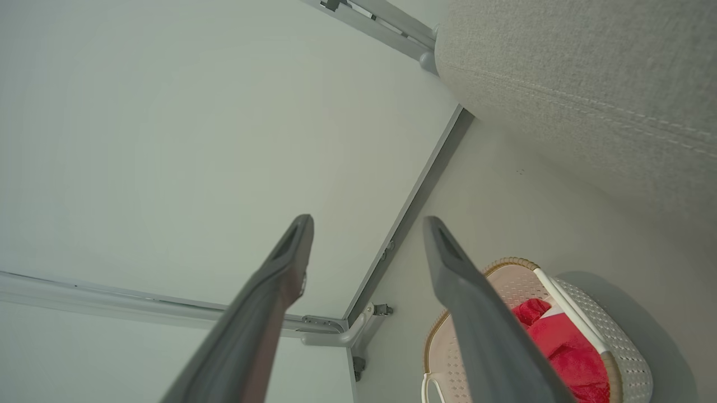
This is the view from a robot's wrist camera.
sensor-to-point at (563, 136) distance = 214 millimeters
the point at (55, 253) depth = 754 millimeters
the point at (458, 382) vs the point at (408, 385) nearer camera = the point at (458, 382)
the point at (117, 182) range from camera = 700 millimeters
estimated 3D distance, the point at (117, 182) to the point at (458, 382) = 912 millimeters
